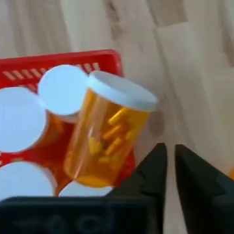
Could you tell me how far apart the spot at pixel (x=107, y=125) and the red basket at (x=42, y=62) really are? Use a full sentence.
Between the spot at pixel (x=107, y=125) and the red basket at (x=42, y=62), the distance is 0.089 m.

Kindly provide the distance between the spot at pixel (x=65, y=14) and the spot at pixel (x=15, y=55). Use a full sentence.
The vector from the spot at pixel (x=65, y=14) to the spot at pixel (x=15, y=55) has a length of 0.067 m.

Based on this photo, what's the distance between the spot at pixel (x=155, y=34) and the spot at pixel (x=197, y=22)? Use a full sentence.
From the spot at pixel (x=155, y=34) to the spot at pixel (x=197, y=22) it is 0.052 m.

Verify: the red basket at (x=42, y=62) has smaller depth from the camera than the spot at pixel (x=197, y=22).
yes

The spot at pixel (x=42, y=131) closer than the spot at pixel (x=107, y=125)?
no

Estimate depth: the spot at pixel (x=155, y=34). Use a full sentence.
The spot at pixel (x=155, y=34) is at a depth of 0.230 m.

